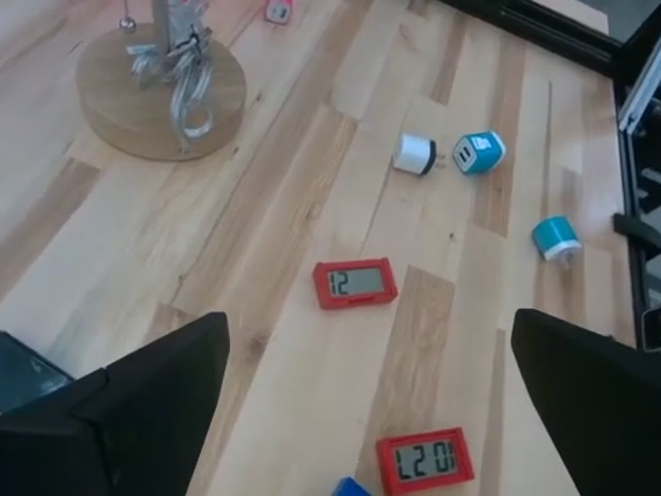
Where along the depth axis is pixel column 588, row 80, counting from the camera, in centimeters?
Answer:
That's 64.1 centimeters.
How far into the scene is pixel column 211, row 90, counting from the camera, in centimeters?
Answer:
About 39.4 centimeters.
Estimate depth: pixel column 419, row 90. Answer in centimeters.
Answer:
Depth: 52.8 centimeters.
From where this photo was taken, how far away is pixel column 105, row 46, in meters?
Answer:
Pixel column 105, row 46 sits about 0.394 meters away.
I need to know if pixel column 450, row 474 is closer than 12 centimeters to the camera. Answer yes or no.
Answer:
no
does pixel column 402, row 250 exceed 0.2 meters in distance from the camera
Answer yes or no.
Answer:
yes
